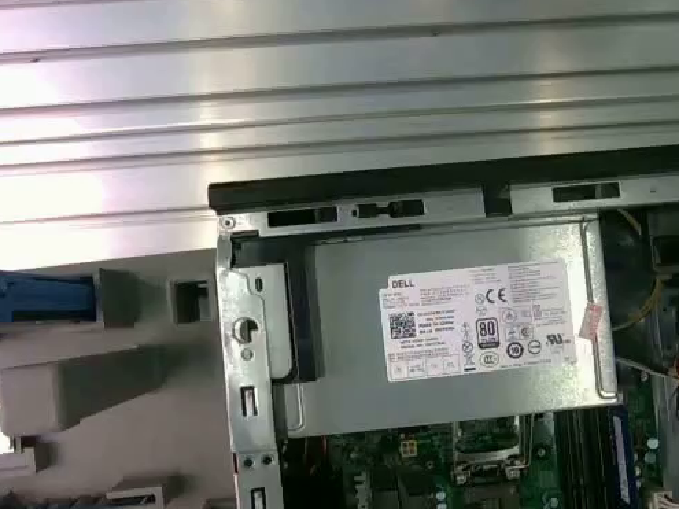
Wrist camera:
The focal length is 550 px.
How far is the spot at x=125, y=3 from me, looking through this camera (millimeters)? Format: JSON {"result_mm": 401}
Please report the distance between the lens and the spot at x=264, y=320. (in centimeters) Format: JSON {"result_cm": 20.6}
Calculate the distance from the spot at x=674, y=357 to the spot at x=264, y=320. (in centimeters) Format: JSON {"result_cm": 29.3}
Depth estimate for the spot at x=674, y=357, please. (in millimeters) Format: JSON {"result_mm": 349}
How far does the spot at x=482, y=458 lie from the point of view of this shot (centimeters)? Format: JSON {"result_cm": 34.2}
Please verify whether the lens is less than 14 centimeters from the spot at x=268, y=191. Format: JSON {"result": false}
